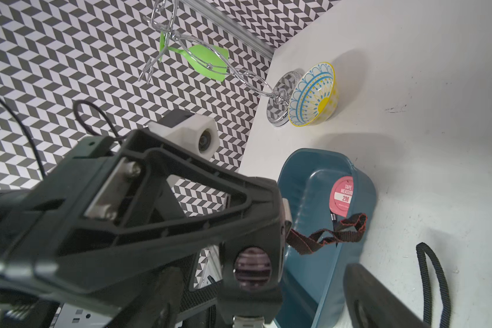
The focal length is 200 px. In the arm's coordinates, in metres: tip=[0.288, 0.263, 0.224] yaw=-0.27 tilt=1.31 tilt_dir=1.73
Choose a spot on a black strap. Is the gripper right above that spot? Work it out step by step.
Black strap: pixel (423, 249)
Going straight down, the gripper lands at: (256, 272)
Error right in the image ≈ 0.007 m
Error up in the image ≈ 0.033 m
Image right, in the arm's axes = (cos(yaw), sin(yaw)) = (cos(-0.27), sin(-0.27)) = (0.964, -0.267)
Image up, in the arm's axes = (-sin(yaw), cos(yaw)) = (0.267, 0.964)
Move = error right × image right + error up × image up = 0.007 × (0.964, -0.267) + 0.033 × (0.267, 0.964) = (0.016, 0.030) m
Goal = tip + move = (0.288, 0.263) + (0.016, 0.030) = (0.304, 0.293) m
Length of the move = √(0.016² + 0.030²) = 0.034 m
Lined up (within 0.02 m)? 0.034 ≥ 0.02, so no
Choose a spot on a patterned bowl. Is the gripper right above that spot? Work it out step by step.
Patterned bowl: pixel (316, 88)
Going straight down, the gripper lands at: (256, 272)
Error right in the image ≈ -0.044 m (measured parallel to the ground, though from here the point appears right of the landing spot)
Error up in the image ≈ 0.319 m
Image right, in the arm's axes = (cos(yaw), sin(yaw)) = (cos(-0.27), sin(-0.27)) = (0.964, -0.267)
Image up, in the arm's axes = (-sin(yaw), cos(yaw)) = (0.267, 0.964)
Move = error right × image right + error up × image up = -0.044 × (0.964, -0.267) + 0.319 × (0.267, 0.964) = (0.043, 0.319) m
Goal = tip + move = (0.288, 0.263) + (0.043, 0.319) = (0.331, 0.582) m
Length of the move = √(0.043² + 0.319²) = 0.322 m
Lined up (within 0.02 m)? 0.322 ≥ 0.02, so no
